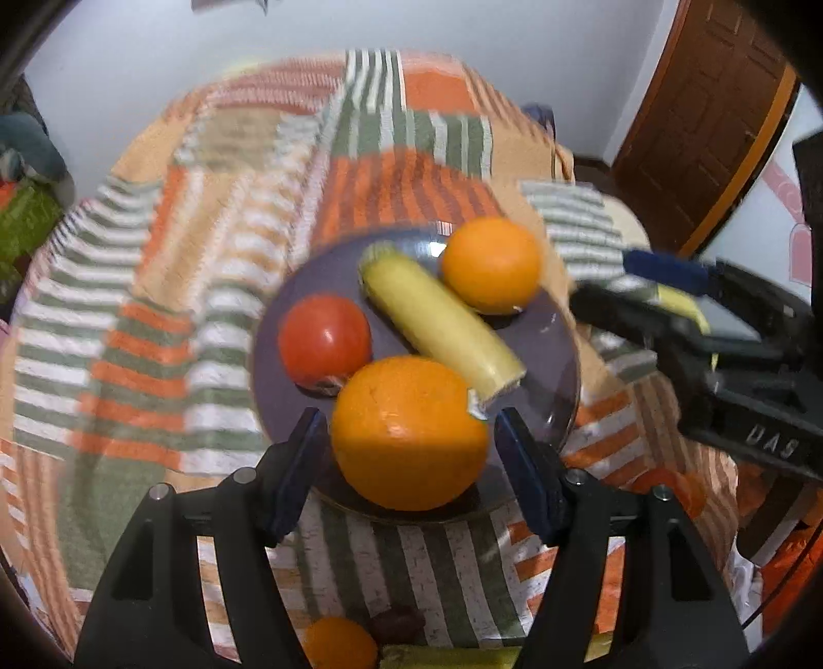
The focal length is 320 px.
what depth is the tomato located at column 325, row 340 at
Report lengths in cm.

Roughly 13.9 centimetres.

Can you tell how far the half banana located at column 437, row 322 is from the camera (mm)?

163 millimetres, roughly.

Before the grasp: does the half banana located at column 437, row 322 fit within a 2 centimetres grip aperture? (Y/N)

N

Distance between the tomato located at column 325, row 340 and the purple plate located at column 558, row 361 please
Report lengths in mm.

Roughly 135 millimetres.

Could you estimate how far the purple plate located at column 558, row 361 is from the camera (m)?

I'd estimate 0.178 metres.

